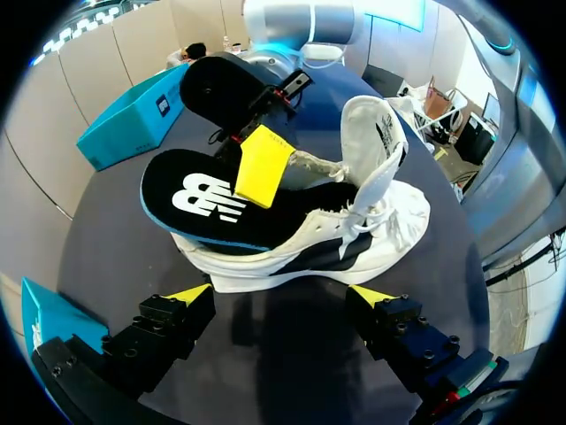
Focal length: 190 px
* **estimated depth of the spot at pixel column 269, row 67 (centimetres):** 17.7
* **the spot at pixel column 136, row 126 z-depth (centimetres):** 29.9
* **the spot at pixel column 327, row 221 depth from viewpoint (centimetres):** 11.8
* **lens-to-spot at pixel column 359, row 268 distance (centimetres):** 17.1
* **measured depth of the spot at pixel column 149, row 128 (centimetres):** 32.2
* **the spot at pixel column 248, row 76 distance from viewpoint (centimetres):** 12.4
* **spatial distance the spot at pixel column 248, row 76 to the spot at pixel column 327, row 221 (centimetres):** 13.5
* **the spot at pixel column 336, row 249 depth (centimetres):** 14.6
